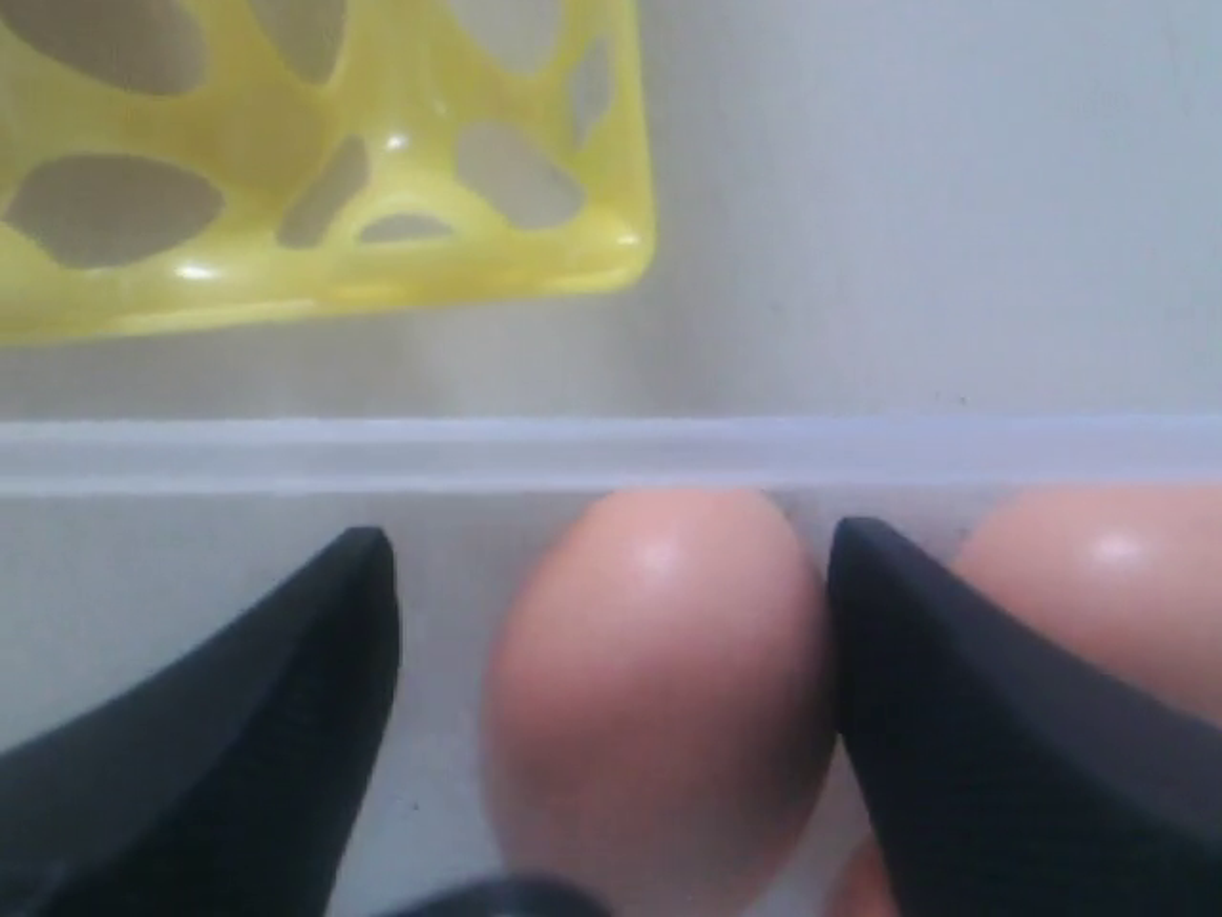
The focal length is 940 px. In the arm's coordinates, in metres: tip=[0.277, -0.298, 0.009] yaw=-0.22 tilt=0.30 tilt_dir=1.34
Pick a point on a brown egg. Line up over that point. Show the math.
Brown egg: pixel (659, 717)
Spot straight below the gripper: (620, 666)
Offset right in the image ~ 0.004 m
Offset up in the image ~ -0.001 m
Image right, in the arm's axes = (cos(yaw), sin(yaw)) = (cos(-0.22), sin(-0.22)) = (0.976, -0.218)
Image up, in the arm's axes = (-sin(yaw), cos(yaw)) = (0.218, 0.976)
Move = offset right * image right + offset up * image up = 0.004 * (0.976, -0.218) + (-0.001) * (0.218, 0.976) = (0.004, -0.002) m
Target = tip + move = (0.277, -0.298) + (0.004, -0.002) = (0.281, -0.300) m
Length of the move = sqrt(0.004**2 + (-0.002)**2) = 0.004 m
Lined up before moving (within 0.02 m)? 0.004 < 0.02, so yes
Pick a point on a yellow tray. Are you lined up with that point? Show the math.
Yellow tray: pixel (218, 161)
Spot straight below the gripper: (620, 666)
Offset right in the image ~ -0.055 m
Offset up in the image ~ 0.067 m
Image right, in the arm's axes = (cos(yaw), sin(yaw)) = (cos(-0.22), sin(-0.22)) = (0.976, -0.218)
Image up, in the arm's axes = (-sin(yaw), cos(yaw)) = (0.218, 0.976)
Move = offset right * image right + offset up * image up = -0.055 * (0.976, -0.218) + 0.067 * (0.218, 0.976) = (-0.039, 0.077) m
Target = tip + move = (0.277, -0.298) + (-0.039, 0.077) = (0.238, -0.221) m
Length of the move = sqrt((-0.039)**2 + 0.077**2) = 0.086 m
Lined up (within 0.02 m)? 0.086 >= 0.02, so no
